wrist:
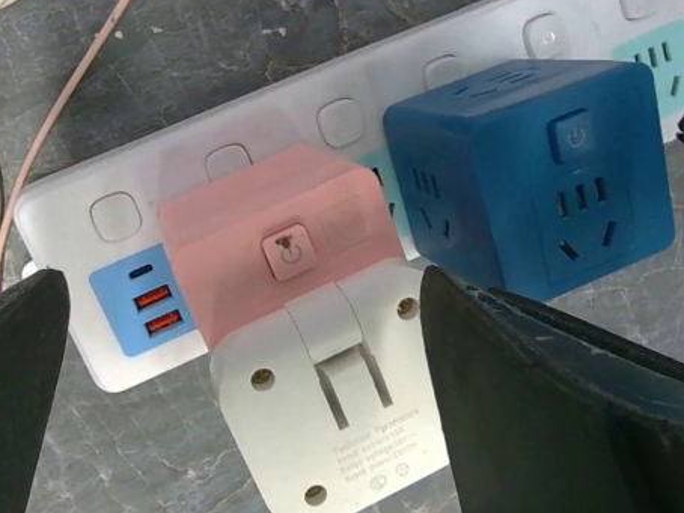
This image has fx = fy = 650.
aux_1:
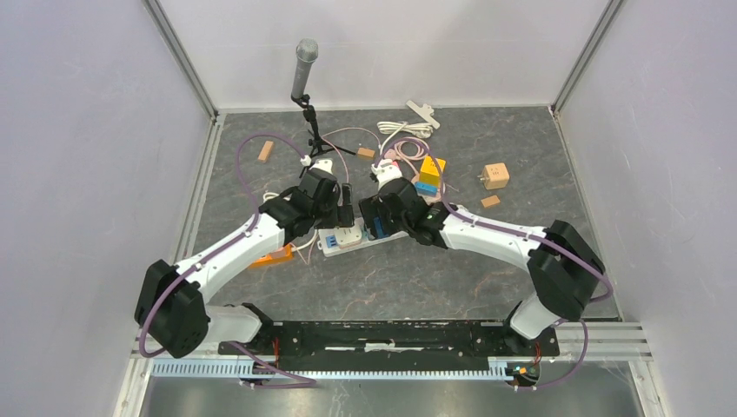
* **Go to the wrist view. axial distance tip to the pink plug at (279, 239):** 18 millimetres
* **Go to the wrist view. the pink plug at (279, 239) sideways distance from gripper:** right 10 millimetres
